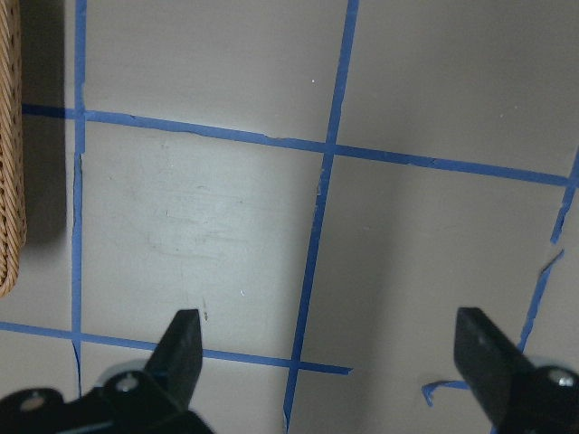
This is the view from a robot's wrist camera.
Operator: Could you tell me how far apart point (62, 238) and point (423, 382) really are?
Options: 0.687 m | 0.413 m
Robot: 0.413 m
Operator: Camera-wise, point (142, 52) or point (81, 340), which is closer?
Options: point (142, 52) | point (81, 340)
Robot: point (142, 52)
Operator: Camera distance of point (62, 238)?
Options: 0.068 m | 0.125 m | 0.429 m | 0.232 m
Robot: 0.429 m
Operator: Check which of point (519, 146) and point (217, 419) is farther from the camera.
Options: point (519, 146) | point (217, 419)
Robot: point (217, 419)
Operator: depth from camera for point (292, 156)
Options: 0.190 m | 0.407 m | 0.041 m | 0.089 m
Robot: 0.407 m
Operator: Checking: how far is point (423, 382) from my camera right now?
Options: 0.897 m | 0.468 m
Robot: 0.468 m
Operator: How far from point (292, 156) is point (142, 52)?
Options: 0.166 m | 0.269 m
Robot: 0.166 m
